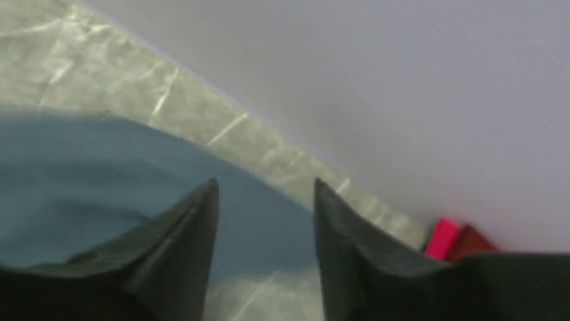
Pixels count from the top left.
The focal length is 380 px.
Q1. How far laterally do the gripper fingers have to travel to be aligned with the blue-grey cloth at column 55, row 185 (centimetres)? No need to be exact. Count left as positive.
A1. 21

